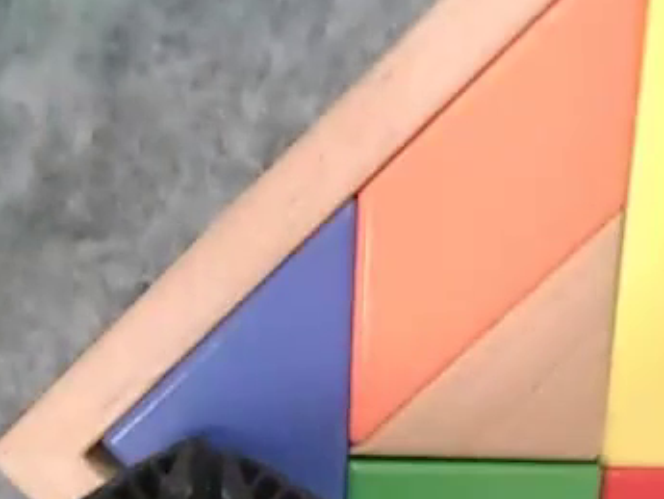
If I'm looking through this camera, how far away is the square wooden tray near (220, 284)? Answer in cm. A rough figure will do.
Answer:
12 centimetres
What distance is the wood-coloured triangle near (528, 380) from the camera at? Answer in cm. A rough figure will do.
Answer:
12 centimetres
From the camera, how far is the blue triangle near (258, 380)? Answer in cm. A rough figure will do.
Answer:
12 centimetres
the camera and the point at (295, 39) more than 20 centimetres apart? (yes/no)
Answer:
No
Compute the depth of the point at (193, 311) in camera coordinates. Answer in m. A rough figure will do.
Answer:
0.12 metres
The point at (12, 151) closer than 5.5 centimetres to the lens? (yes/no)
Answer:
No
